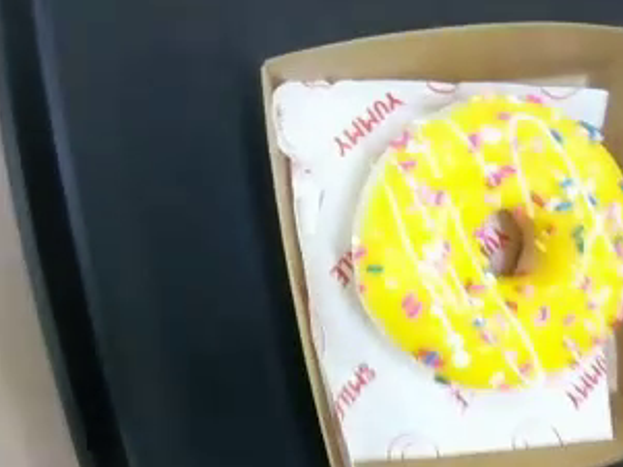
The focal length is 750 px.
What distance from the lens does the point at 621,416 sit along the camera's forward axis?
0.238 m

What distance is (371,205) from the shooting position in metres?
0.225

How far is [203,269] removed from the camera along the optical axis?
243mm

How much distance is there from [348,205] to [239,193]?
0.036 metres

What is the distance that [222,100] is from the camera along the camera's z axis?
0.242 m

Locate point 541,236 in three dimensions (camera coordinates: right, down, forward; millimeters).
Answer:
(71, 0, 226)

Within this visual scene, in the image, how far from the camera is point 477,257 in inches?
8.90

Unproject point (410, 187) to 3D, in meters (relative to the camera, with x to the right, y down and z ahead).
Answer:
(0.029, -0.014, 0.225)

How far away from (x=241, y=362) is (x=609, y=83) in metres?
0.154

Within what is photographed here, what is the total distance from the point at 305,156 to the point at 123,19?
0.077 meters

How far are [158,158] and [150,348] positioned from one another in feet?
0.203

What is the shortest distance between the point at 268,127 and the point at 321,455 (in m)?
0.108

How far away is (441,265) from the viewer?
0.224 meters

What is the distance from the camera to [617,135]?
238 mm

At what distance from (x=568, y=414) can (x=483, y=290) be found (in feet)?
0.180

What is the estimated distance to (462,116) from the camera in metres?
0.225

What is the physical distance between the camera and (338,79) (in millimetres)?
232

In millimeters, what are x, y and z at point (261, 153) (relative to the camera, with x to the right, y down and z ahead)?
(-16, -26, 242)
